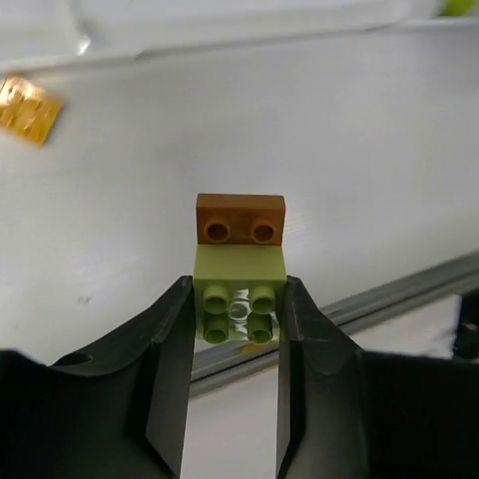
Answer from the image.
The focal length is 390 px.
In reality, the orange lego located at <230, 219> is 18mm wide.
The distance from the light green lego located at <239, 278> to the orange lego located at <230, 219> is 22mm.
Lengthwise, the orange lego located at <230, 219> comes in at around 31mm.
